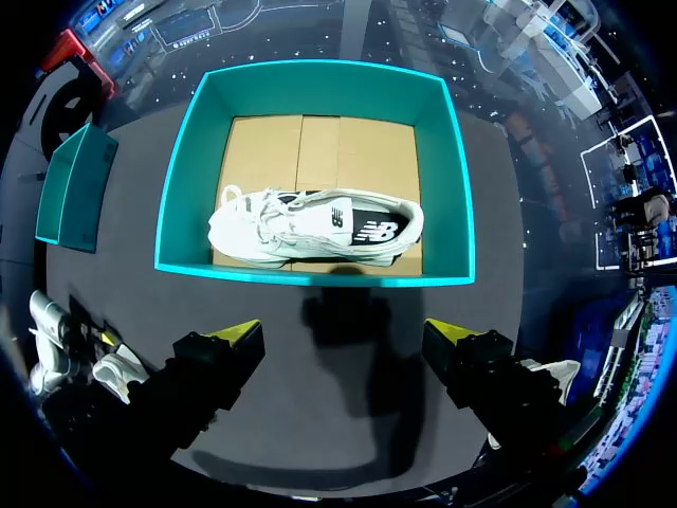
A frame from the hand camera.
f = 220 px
### How far from the camera would you say the spot at pixel (445, 224) is?
28.2 centimeters

### Which is the more faraway one, the spot at pixel (426, 145) or the spot at pixel (262, 252)?
the spot at pixel (426, 145)

### Could you estimate how much farther the spot at pixel (477, 133) is from the camera than the spot at pixel (278, 94)?
10.3 centimeters

### Is the distance from the camera to the spot at pixel (477, 218) smaller than the distance from the camera to the white shoe at pixel (314, 224)?
no

### Find the depth of the spot at pixel (425, 367).
34.1 centimeters

### Could you tell me how far apart the white shoe at pixel (314, 224) and the spot at pixel (477, 218) really are?
32.4 centimeters

